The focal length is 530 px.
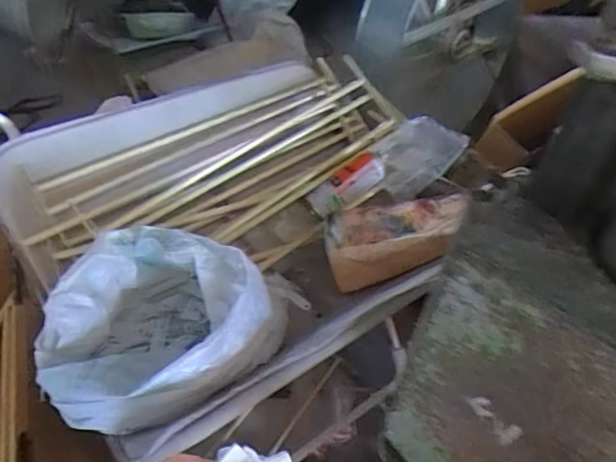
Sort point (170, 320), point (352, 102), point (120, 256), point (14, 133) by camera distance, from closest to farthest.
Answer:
point (120, 256) → point (170, 320) → point (14, 133) → point (352, 102)

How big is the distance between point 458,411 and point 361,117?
3.604 ft

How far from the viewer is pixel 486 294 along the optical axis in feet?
0.493

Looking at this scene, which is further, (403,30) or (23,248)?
(403,30)

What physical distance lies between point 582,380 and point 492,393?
0.034 metres

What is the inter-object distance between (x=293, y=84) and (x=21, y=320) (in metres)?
0.796

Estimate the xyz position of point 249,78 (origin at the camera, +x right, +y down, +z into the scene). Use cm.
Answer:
(-13.1, -34.2, 119.1)

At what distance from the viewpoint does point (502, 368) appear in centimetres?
15.7

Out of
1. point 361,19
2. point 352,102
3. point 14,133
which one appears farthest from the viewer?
point 361,19

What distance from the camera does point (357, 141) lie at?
3.754 feet

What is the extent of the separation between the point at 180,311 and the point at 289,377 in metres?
0.274

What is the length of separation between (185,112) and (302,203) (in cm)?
34.1

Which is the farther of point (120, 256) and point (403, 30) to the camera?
point (403, 30)

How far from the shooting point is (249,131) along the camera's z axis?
1133 mm

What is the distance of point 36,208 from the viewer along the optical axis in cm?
94.4

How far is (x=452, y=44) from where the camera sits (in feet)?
6.327

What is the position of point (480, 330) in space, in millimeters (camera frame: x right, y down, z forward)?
(51, 30, 158)

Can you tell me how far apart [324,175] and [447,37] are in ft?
3.623

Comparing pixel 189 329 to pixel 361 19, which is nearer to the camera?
pixel 189 329

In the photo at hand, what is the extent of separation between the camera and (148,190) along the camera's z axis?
104.1 centimetres

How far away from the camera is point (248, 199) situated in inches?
40.39

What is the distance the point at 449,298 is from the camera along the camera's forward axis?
163mm

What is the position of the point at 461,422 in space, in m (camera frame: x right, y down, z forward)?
(0.053, 0.066, 0.184)
